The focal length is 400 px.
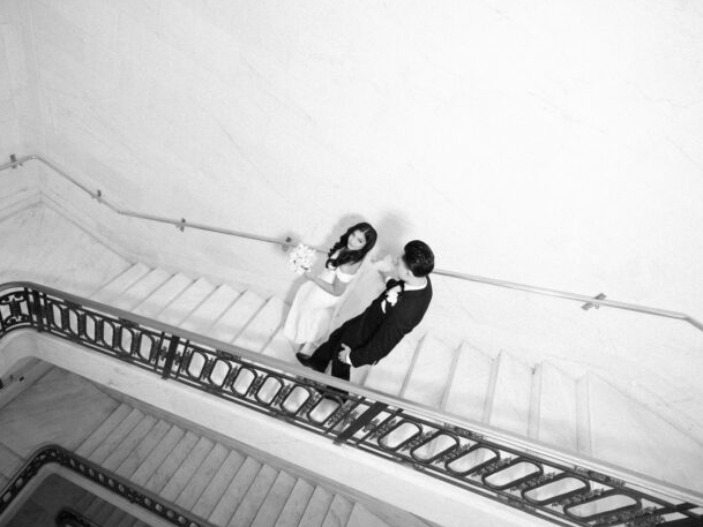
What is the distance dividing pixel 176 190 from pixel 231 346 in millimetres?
2712

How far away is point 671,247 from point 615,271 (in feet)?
1.43

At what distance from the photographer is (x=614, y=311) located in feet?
11.7

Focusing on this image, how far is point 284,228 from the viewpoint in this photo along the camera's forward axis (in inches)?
182

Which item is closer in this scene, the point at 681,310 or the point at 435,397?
the point at 681,310

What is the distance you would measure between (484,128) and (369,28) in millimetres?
1186

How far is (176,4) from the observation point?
3.65m

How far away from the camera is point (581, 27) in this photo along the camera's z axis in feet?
8.14

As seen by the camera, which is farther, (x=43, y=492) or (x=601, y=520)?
(x=43, y=492)

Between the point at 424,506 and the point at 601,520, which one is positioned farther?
the point at 424,506

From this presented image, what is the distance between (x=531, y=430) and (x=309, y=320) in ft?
7.65

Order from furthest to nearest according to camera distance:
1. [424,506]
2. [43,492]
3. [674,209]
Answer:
1. [43,492]
2. [424,506]
3. [674,209]

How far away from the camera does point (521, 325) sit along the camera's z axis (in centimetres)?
411

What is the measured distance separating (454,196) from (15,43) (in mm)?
5260

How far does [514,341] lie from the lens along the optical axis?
4251mm

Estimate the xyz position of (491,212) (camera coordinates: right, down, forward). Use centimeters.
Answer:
(124, -45, 348)

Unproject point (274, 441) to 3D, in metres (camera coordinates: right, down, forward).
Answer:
(-0.74, 1.71, 3.90)

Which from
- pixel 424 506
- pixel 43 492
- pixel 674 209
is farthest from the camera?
pixel 43 492

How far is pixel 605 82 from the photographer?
259cm

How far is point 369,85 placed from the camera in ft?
10.9

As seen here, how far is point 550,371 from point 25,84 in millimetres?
7025

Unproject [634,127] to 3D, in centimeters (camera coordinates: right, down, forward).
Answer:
(196, -94, 267)

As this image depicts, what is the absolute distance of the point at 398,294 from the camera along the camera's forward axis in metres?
3.17
